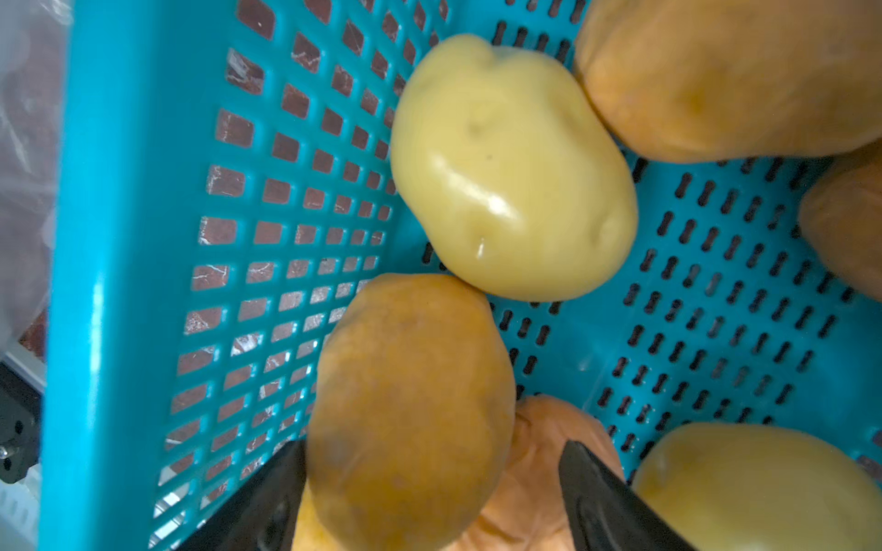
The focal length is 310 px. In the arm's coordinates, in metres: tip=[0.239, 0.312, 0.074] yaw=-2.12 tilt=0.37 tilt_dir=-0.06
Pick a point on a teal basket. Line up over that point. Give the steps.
Teal basket: pixel (234, 215)
Spot straight below the gripper: (432, 454)
Error right in the image ≈ -0.044 m
Error up in the image ≈ 0.067 m
Image right, in the arm's axes = (cos(yaw), sin(yaw)) = (cos(-2.12), sin(-2.12)) = (-0.522, -0.853)
Image up, in the arm's axes = (-sin(yaw), cos(yaw)) = (0.853, -0.522)
Move = error right × image right + error up × image up = -0.044 × (-0.522, -0.853) + 0.067 × (0.853, -0.522) = (0.080, 0.003) m
Goal = tip + move = (0.239, 0.312) + (0.080, 0.003) = (0.319, 0.315) m
Length of the move = √(0.080² + 0.003²) = 0.080 m
Lined up before moving (within 0.02 m)? 0.080 ≥ 0.02, so no
